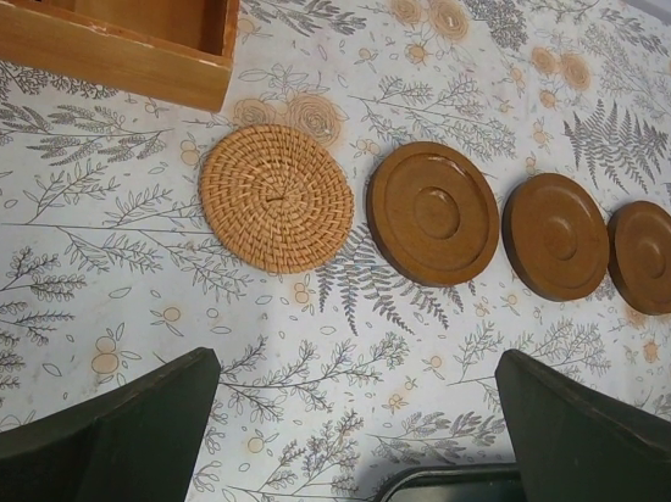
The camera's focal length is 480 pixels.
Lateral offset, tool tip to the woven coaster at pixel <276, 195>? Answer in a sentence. Lining my fingers up with the woven coaster at pixel <276, 195> takes a sideways move of 5.4 centimetres to the left.
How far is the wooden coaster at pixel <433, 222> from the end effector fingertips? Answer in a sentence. The wooden coaster at pixel <433, 222> sits 22.1 centimetres from the gripper's fingertips.
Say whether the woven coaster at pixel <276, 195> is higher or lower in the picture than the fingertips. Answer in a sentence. The woven coaster at pixel <276, 195> is higher in the picture.
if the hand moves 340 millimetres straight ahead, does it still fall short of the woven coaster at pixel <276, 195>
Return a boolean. False
